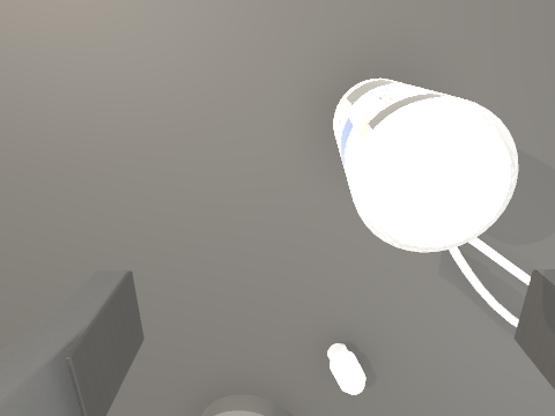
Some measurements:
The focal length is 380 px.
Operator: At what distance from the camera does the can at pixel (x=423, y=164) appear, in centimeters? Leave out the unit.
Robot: 11.9
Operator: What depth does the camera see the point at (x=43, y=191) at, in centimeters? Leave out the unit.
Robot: 28.5
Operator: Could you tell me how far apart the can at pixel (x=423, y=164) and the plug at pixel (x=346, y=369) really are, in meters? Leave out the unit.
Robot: 0.224
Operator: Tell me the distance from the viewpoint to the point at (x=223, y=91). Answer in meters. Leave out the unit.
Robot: 0.247
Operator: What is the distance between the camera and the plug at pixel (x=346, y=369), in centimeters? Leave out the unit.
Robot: 29.5
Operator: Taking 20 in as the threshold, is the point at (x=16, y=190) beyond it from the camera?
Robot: No
